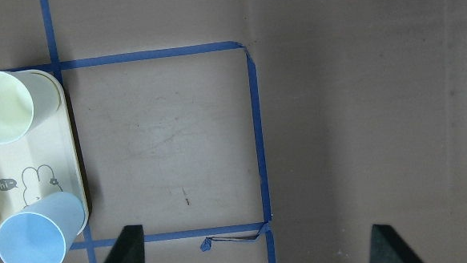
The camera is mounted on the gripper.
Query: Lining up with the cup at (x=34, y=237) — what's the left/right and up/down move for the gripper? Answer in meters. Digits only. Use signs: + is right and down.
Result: (-0.258, 0.147)
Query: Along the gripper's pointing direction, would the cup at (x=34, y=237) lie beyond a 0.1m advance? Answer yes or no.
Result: Yes
